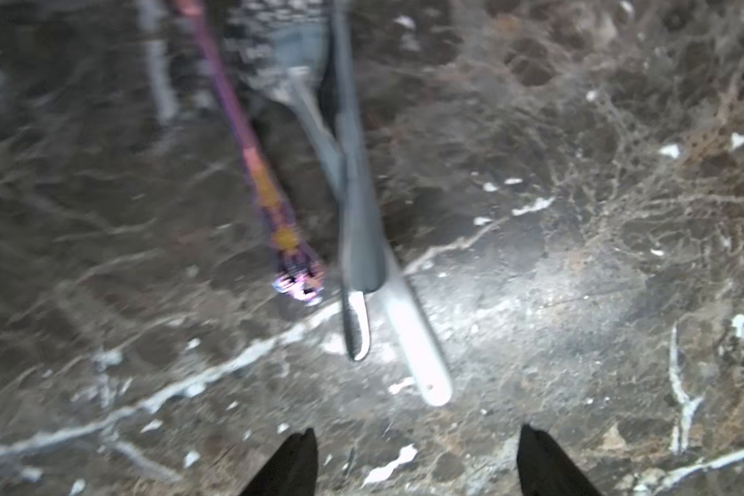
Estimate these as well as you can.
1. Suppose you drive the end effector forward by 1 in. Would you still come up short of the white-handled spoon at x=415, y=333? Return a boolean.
true
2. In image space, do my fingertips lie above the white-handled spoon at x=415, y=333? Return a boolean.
false
